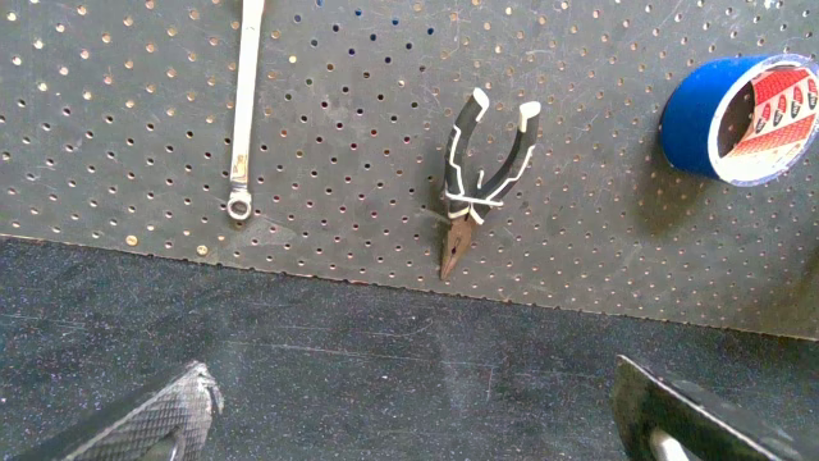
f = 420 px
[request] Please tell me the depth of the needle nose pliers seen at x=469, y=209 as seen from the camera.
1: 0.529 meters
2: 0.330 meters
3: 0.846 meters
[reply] 2
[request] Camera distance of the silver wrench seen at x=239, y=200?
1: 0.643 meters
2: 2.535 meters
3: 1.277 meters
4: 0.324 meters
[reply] 4
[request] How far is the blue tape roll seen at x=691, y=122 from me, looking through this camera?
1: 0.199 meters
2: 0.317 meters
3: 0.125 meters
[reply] 2
